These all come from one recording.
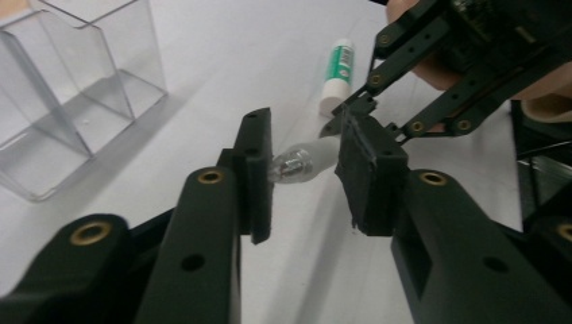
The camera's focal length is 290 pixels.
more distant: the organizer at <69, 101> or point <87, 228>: organizer at <69, 101>
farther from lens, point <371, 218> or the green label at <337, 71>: green label at <337, 71>
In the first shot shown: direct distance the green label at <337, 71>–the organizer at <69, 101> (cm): 20.7
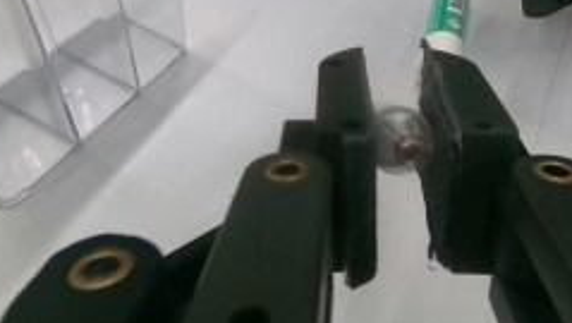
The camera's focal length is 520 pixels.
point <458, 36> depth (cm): 29.5
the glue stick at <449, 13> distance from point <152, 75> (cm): 17.7
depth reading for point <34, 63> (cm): 21.3
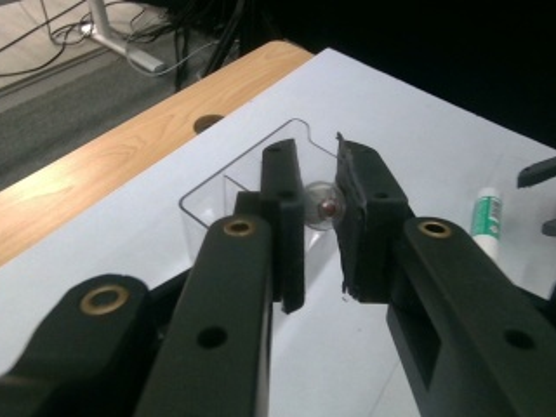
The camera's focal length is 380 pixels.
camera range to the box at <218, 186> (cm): 26.9
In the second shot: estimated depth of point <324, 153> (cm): 9.0
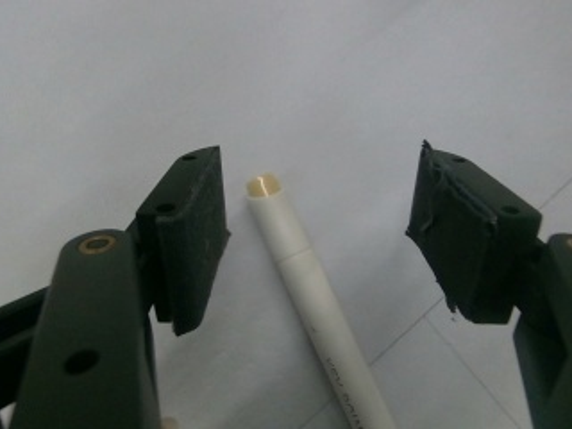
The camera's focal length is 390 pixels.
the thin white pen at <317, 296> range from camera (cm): 12.5
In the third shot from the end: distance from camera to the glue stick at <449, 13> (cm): 30.5
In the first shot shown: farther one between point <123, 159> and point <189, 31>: point <189, 31>
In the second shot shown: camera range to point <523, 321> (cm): 7.7
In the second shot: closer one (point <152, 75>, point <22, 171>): point <22, 171>
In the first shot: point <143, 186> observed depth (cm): 20.2
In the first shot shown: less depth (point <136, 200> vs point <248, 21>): point <136, 200>
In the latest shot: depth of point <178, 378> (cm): 12.6
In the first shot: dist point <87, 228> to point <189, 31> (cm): 30.0
